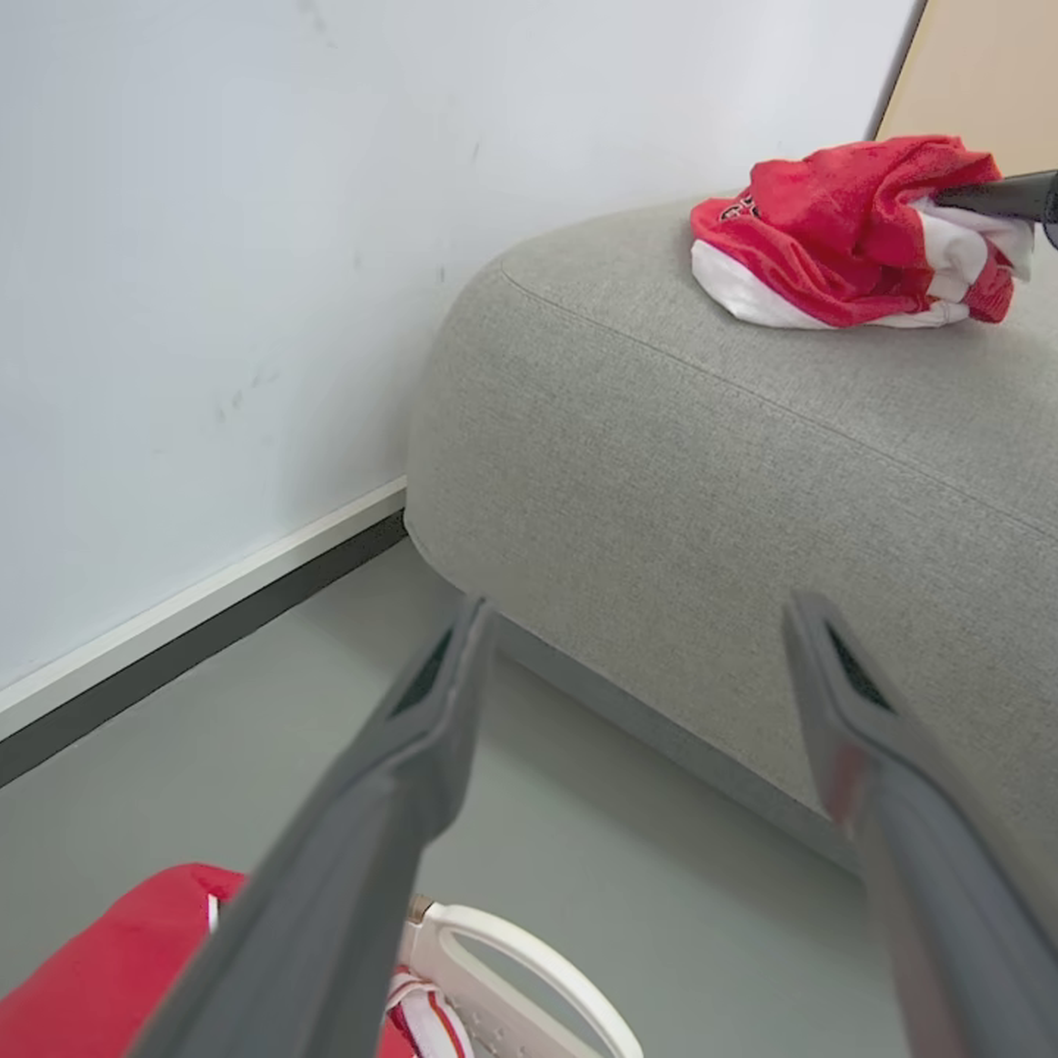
how long is the cloth at pixel (832, 247)
=> 18.8cm.
I'd like to know the width of the cloth at pixel (832, 247).
=> 9.8cm
How far does the cloth at pixel (832, 247) lie from the point of view of this shot?
=> I'd say 39.7cm.
